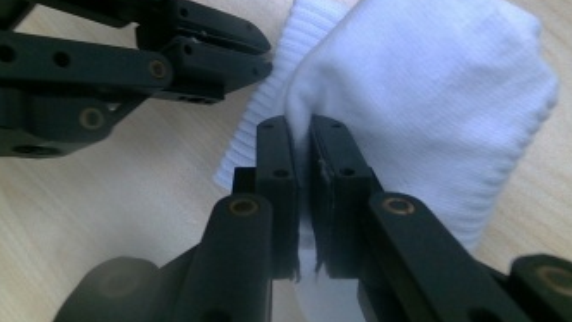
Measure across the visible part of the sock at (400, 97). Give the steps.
Physical size ≈ 7.1 cm
Edges: (280, 43), (522, 153)
Size in the image = √((522 − 280)² + (153 − 43)²) = 266 px
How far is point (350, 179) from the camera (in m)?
0.069
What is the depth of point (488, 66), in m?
0.088
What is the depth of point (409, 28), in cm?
9.0
